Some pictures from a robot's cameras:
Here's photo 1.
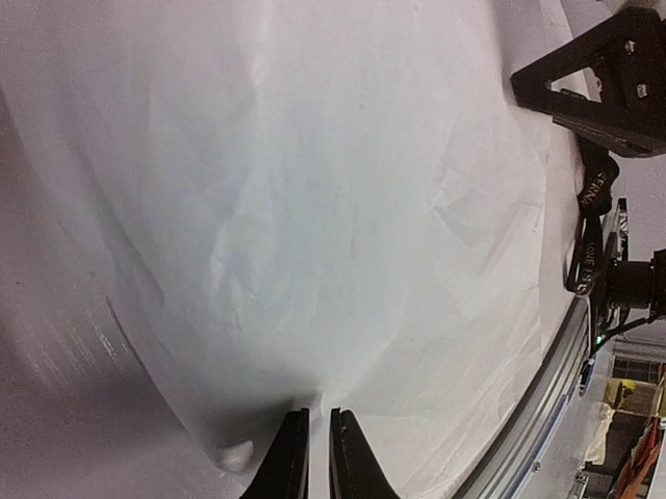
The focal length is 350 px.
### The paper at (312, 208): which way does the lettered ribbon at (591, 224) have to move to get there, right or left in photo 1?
left

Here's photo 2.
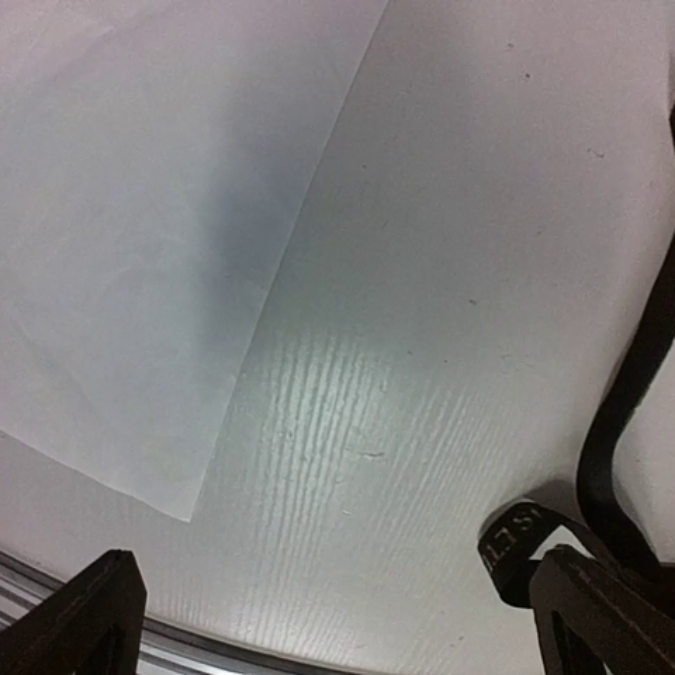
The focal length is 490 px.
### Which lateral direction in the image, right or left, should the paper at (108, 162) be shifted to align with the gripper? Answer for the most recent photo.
right

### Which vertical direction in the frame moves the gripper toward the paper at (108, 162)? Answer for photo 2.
up

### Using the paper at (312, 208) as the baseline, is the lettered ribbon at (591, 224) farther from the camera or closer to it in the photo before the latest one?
farther

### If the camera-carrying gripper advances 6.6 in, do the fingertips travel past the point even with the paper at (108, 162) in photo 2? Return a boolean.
True

